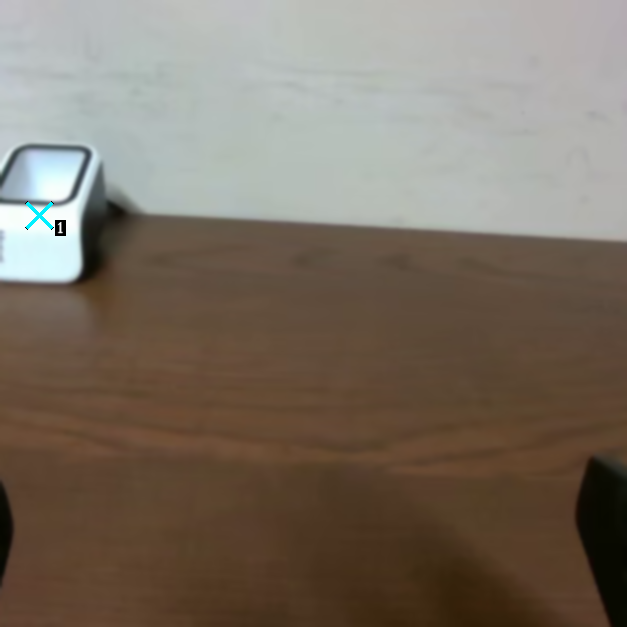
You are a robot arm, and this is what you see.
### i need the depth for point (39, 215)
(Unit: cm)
45.2 centimeters

